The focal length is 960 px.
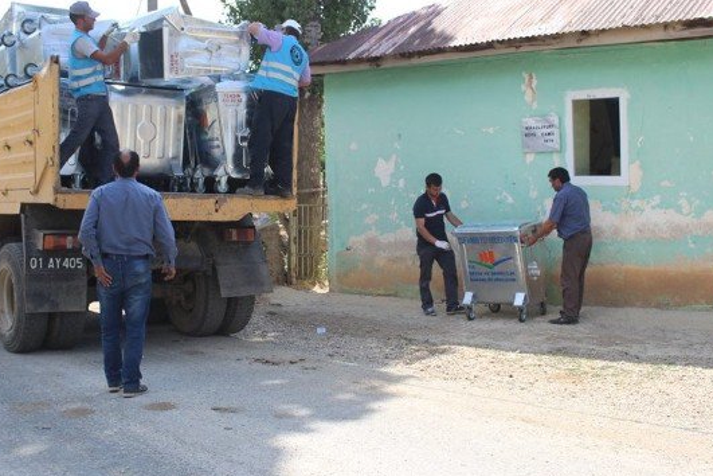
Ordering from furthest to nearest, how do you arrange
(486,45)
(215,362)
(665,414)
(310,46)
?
1. (310,46)
2. (486,45)
3. (215,362)
4. (665,414)

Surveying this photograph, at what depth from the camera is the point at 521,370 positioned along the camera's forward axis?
7.90 meters

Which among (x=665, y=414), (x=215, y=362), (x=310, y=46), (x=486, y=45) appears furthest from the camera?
(x=310, y=46)

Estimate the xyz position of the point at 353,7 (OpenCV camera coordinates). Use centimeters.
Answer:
(-5, -440, 1841)

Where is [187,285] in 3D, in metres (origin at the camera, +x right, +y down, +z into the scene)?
(-1.69, 0.48, 9.59)

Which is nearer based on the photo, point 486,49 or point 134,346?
point 134,346

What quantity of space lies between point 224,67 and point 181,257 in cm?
177

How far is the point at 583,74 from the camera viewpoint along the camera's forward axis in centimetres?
1093

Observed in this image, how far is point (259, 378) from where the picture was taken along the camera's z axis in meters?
7.39

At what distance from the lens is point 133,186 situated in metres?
6.84

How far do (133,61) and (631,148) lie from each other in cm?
545

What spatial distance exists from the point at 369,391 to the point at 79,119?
3.32m

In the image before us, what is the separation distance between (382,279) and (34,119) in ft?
19.6

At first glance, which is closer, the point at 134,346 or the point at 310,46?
the point at 134,346

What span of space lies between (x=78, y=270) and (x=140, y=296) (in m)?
1.60

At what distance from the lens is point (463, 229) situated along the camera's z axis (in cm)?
1057

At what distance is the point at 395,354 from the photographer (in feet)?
28.5

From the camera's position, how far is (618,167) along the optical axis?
38.0ft

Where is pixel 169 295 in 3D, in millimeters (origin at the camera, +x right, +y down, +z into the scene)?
(-1822, 557, 9356)

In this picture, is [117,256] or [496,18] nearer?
[117,256]

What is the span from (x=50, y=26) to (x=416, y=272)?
5.64 m

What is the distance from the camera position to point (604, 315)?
34.2ft

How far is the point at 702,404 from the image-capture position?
21.6ft
